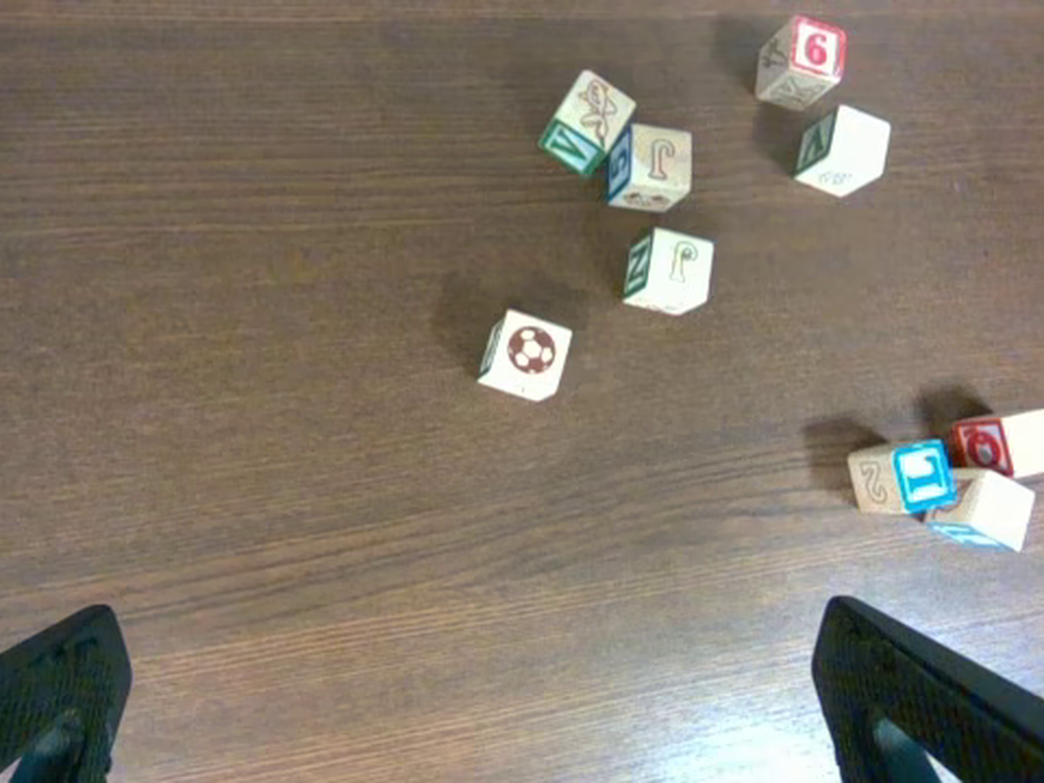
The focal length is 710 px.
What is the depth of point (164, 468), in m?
0.300
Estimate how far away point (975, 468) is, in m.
0.346
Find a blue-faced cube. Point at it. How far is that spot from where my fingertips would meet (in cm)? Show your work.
Where the fingertips would meet: at (468, 643), depth ~ 9.5 cm
Blue-faced cube: at (583, 131), depth ~ 32.5 cm
Ahead = object depth - fingertip depth = 32.5 - 9.5 = 23.0 cm
Right of the fingertips ~ 5.1 cm
Down from the fingertips ~ -15.4 cm
Straight-line distance = sqrt(ahead**2 + right**2 + down**2) = sqrt(23.0**2 + 5.1**2 + (-15.4)**2) = 28.1 cm
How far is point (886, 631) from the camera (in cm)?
8.2
